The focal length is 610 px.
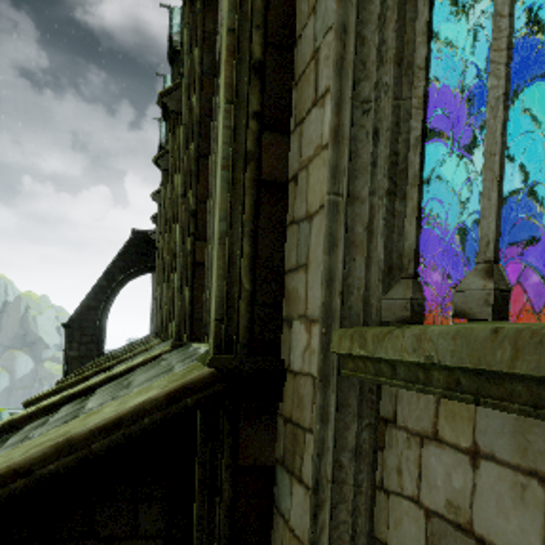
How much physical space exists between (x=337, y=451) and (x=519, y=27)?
240cm

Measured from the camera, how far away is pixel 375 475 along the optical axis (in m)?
3.44

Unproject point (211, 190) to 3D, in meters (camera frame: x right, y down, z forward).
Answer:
(-0.90, -1.25, 10.58)

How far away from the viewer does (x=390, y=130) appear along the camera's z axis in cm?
365

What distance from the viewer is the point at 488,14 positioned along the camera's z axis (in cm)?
417

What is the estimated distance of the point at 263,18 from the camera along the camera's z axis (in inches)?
194

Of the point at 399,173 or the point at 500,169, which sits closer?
the point at 500,169

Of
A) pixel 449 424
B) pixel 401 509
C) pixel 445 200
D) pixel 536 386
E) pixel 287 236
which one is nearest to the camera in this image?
pixel 536 386

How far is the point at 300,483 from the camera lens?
3.85 metres

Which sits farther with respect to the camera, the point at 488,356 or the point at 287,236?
the point at 287,236

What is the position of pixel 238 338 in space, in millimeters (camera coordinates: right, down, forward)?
(-237, 524, 4717)

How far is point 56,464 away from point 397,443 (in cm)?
227

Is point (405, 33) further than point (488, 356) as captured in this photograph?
Yes

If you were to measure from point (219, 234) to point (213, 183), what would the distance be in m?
5.81

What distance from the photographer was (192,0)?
11208 mm

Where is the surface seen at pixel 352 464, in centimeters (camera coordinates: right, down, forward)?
(48, 116, 351)

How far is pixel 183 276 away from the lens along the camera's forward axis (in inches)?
422

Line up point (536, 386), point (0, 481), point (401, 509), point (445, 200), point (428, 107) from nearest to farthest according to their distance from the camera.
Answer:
point (536, 386) → point (401, 509) → point (428, 107) → point (445, 200) → point (0, 481)

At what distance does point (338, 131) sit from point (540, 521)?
2.56 meters

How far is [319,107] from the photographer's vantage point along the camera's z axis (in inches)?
162

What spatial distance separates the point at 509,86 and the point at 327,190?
1.31 m

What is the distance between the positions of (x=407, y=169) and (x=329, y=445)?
1690mm

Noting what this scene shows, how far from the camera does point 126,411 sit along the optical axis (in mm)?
4212
